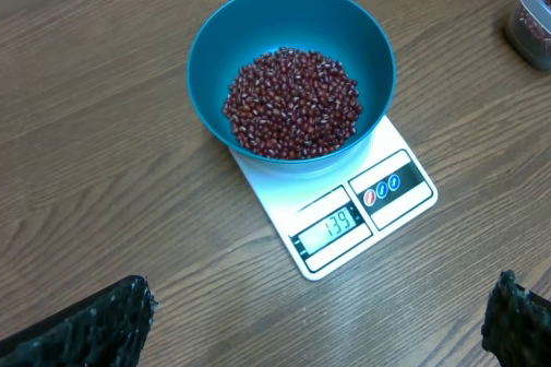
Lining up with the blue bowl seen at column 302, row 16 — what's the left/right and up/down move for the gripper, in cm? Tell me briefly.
2.1 centimeters left and 5.6 centimeters up.
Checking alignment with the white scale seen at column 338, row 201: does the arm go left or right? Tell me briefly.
Right, as far as I can tell.
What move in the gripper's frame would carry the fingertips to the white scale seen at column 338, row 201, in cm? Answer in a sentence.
The gripper should go 1.3 centimeters right, 10.0 centimeters down and 21.7 centimeters forward.
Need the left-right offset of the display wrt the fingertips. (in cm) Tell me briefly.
Something like 1.3 centimeters right.
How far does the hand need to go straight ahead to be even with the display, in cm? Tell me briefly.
Around 20.4 centimeters forward.
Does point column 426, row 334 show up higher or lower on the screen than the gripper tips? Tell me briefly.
In the 2D image, point column 426, row 334 appears lower than the gripper tips.
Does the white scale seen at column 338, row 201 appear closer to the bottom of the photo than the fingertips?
No.
